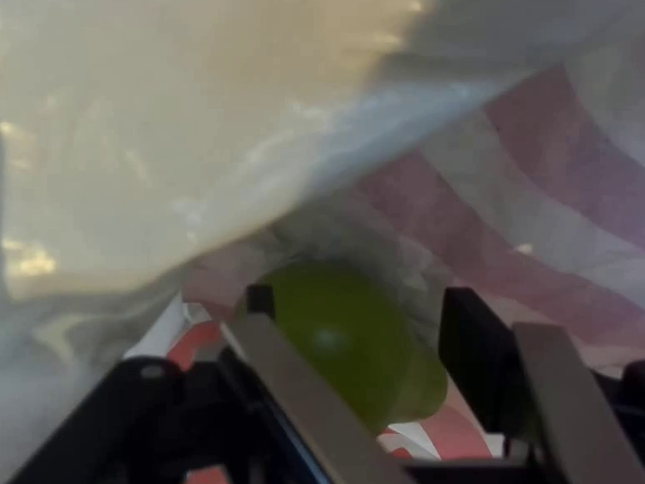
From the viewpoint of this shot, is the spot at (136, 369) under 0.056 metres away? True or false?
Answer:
false
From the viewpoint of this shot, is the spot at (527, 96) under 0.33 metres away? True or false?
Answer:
true
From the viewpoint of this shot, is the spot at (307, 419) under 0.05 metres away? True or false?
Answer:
false
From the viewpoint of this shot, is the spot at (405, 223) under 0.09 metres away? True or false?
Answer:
false
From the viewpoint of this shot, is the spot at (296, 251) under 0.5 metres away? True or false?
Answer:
true
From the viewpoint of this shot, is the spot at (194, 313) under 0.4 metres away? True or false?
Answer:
true
